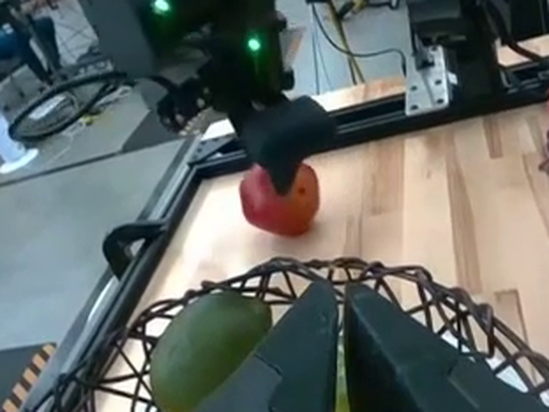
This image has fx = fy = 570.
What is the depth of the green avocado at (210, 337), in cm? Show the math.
Actual size ≈ 7.7 cm
Opposite edges: (154, 394), (250, 298)
Size in pixels = √((250 − 154)² + (394 − 298)²) = 136 px
Depth = focal length × actual size ÷ size in pixels = 570 × 7.7 ÷ 136 = 32.3 cm
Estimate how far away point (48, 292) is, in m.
2.46
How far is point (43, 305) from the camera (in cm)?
240.2
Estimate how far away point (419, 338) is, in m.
0.08
